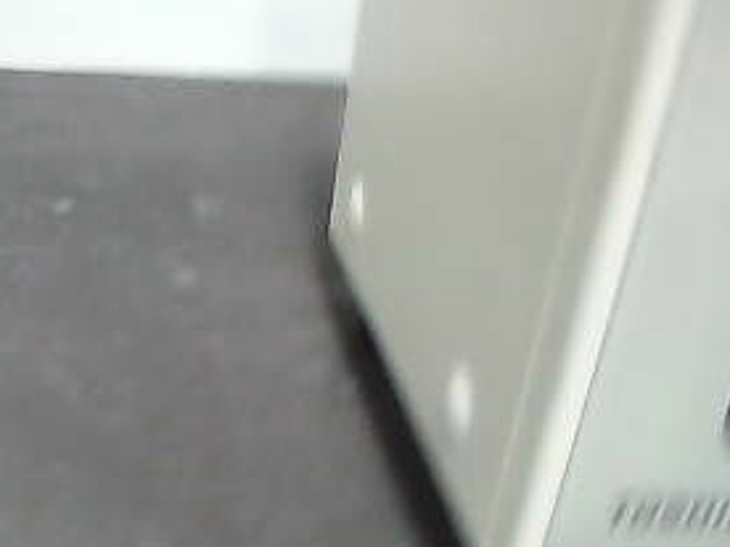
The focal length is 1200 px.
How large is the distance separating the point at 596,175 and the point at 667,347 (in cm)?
4.1

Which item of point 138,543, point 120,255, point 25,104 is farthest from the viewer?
point 25,104

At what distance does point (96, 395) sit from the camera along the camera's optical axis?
389 mm

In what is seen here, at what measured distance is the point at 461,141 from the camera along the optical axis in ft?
1.028

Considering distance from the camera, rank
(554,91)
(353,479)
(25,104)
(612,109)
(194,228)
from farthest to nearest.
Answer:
(25,104) > (194,228) > (353,479) > (554,91) > (612,109)

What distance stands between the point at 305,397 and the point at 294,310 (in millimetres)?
64

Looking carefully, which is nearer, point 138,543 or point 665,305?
point 665,305

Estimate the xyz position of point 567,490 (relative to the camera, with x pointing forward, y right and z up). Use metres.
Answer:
(0.269, 0.044, -0.048)

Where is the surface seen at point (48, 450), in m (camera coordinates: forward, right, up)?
(0.355, -0.096, -0.054)

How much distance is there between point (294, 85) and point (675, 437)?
48.8 cm

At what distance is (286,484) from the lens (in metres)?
0.358

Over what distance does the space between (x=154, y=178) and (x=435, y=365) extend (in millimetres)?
277

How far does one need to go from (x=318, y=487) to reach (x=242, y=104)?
14.29 inches

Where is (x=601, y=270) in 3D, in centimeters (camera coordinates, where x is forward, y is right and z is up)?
(24.3, 4.5, 0.0)

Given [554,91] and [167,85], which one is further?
[167,85]

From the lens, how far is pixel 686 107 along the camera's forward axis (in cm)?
23.1

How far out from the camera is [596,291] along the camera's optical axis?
0.245 meters

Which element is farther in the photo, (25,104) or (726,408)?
(25,104)

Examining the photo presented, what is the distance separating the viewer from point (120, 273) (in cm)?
47.3

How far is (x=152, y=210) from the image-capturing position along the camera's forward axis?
0.534 metres

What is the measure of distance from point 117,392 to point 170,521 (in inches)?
2.82

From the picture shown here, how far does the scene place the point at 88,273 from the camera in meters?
0.469

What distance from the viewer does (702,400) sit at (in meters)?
0.265
